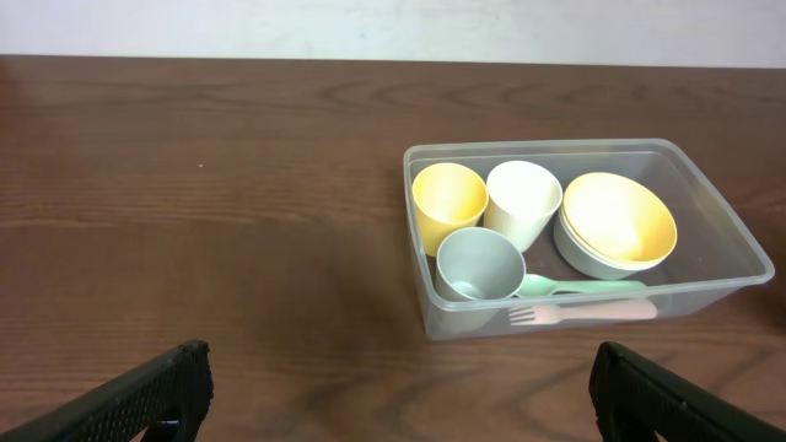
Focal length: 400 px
<question>Horizontally speaking, is the white cup @ (525, 189) right of the tool tip?</question>
<answer>Yes</answer>
<question>I need the approach-axis distance from the fingertips to the container @ (719, 263). Roughly is fine. Tell me briefly.</question>
<answer>Around 26 cm forward.</answer>
<question>Tool tip moves 13 cm along its heading. Still short of the white cup @ (525, 189) afterwards?</question>
<answer>Yes</answer>
<question>how far sideways is the container @ (719, 263) from the tool tip
Roughly is fine. Tell me briefly.</question>
<answer>Approximately 31 cm to the right.</answer>
